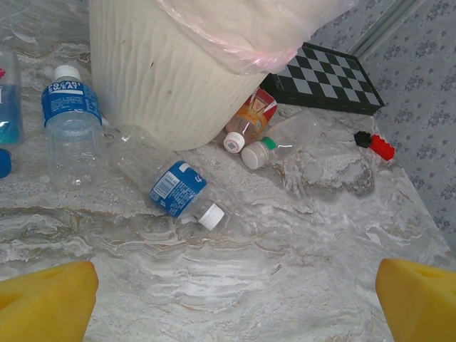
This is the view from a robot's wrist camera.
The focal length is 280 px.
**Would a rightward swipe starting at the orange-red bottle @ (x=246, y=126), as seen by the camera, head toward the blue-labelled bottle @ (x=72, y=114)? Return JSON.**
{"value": "no"}

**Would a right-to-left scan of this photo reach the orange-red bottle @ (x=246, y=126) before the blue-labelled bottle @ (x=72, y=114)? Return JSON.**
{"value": "yes"}

